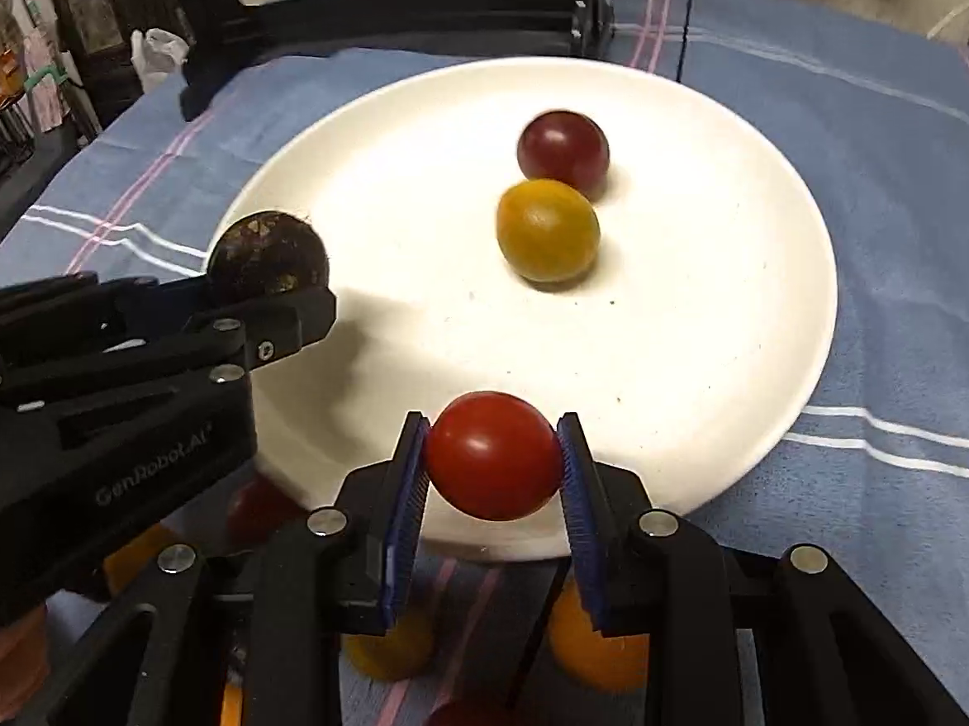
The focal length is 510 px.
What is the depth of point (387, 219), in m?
0.237
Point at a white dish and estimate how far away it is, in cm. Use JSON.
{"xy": [690, 349], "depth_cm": 17.3}
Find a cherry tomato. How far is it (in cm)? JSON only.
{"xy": [562, 144], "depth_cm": 20.4}
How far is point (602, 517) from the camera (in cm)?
8.2
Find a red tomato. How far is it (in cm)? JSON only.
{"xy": [492, 450], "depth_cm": 10.1}
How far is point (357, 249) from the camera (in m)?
0.227
